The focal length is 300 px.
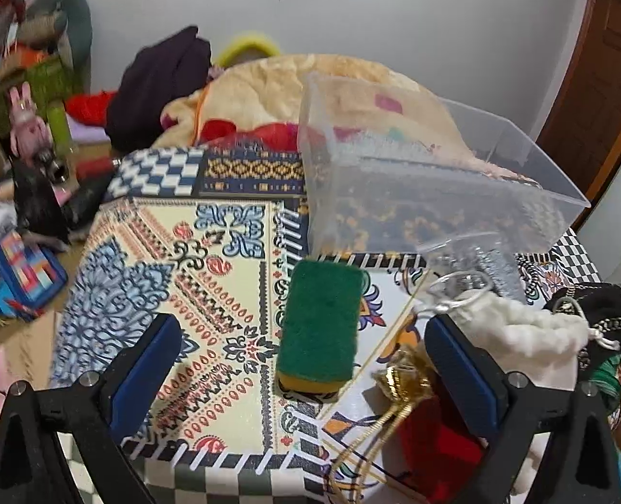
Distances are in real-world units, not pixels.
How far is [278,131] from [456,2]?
158.5 cm

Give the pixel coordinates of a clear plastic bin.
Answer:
(423, 192)

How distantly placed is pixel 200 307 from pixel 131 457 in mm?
95

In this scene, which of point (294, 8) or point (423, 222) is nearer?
point (423, 222)

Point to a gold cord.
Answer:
[399,384]

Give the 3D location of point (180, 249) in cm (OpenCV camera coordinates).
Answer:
(-8.6, -0.1, 18.3)

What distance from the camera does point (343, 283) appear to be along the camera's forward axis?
14.6 centimetres

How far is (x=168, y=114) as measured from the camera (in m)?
0.541

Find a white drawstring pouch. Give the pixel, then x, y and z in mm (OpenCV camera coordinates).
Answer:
(529, 341), at (94, 40, 98)

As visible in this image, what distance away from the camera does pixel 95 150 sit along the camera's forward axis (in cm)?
66.3

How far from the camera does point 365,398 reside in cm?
13.8

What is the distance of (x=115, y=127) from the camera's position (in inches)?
22.90

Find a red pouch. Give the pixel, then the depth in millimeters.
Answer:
[437,447], 106 millimeters

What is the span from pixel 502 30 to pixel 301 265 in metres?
2.069

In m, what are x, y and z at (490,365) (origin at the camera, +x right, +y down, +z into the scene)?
(0.055, 0.035, 0.073)

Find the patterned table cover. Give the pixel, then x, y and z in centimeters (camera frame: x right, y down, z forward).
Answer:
(187,269), at (-7.7, 1.1, 17.5)

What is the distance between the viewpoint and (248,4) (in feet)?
3.344

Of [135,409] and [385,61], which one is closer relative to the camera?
[135,409]

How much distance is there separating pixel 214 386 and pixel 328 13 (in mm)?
1582

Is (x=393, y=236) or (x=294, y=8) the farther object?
(x=294, y=8)

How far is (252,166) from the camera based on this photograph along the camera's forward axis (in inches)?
9.96

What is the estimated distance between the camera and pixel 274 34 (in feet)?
3.832
